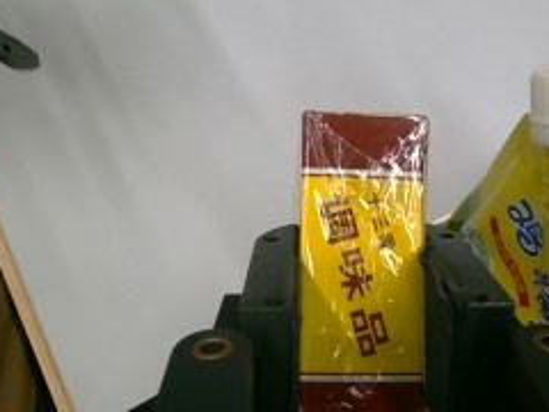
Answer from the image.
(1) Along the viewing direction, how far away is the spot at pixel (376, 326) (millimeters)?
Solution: 94
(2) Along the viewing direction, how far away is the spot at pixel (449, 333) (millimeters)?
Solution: 76
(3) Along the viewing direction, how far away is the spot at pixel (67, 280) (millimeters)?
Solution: 329
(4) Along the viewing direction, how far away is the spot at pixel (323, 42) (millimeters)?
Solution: 380
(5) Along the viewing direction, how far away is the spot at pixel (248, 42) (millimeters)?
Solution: 381
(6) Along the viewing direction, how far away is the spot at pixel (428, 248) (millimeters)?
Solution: 97
